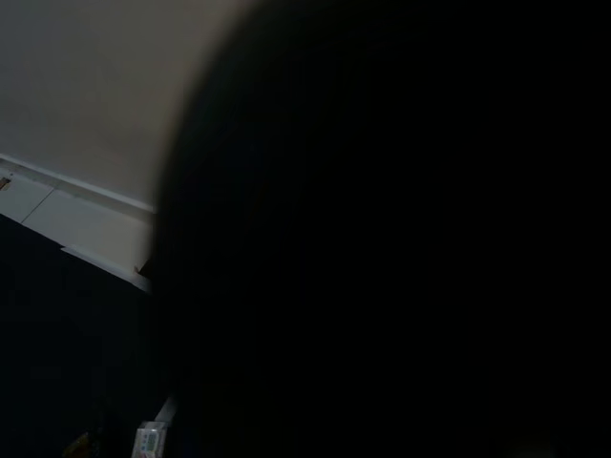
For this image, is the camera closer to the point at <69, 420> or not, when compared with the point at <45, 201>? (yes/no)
Yes
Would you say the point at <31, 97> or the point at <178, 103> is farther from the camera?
The point at <31, 97>
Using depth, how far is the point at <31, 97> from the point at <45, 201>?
~57.6 centimetres
